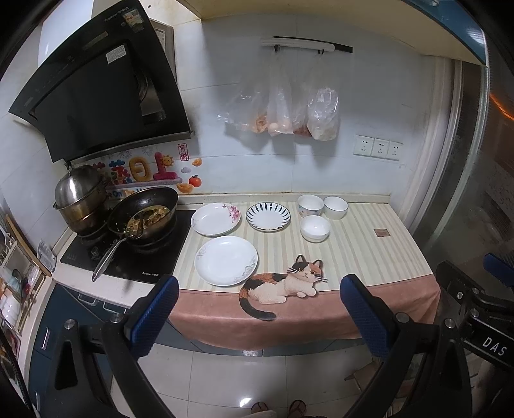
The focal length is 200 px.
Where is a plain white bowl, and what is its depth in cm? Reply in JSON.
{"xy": [314, 228], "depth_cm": 72.3}
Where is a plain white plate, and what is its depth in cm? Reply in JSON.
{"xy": [225, 260], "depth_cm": 64.8}
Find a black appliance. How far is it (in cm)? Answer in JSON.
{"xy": [145, 264], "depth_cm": 61.8}
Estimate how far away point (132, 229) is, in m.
0.65
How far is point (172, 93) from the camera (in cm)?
48.2
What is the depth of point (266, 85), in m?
0.54
